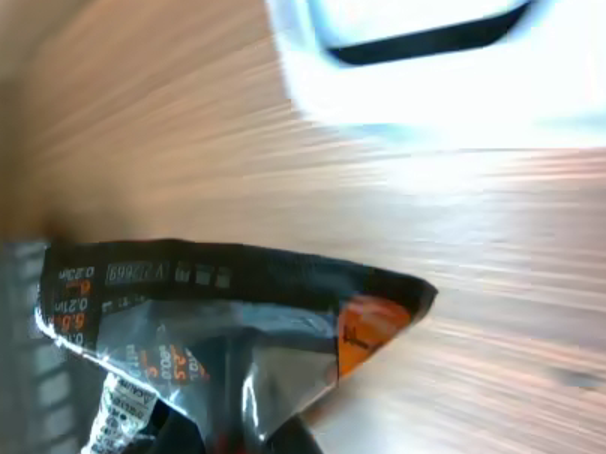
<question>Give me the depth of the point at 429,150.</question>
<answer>about 7.9 in</answer>
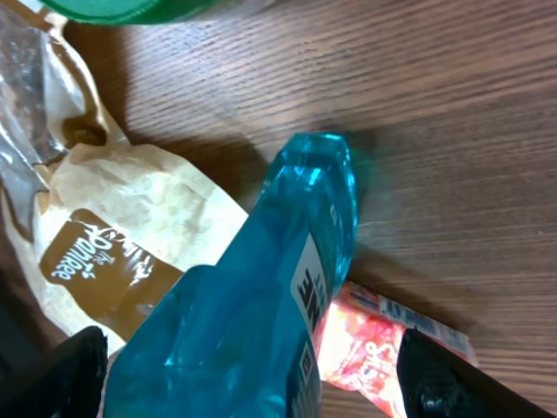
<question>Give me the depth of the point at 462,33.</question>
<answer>about 5.4 in</answer>
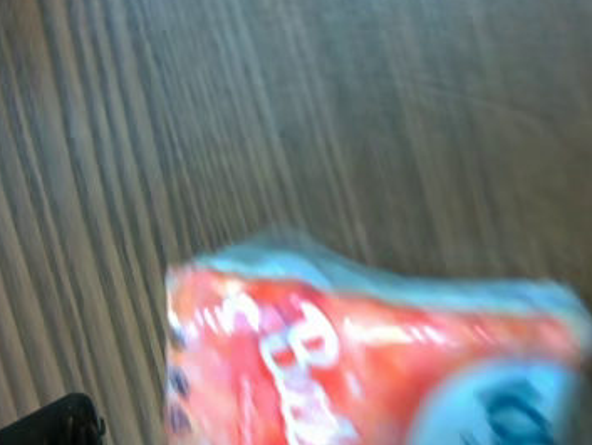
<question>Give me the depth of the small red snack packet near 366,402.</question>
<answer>about 3.2 in</answer>
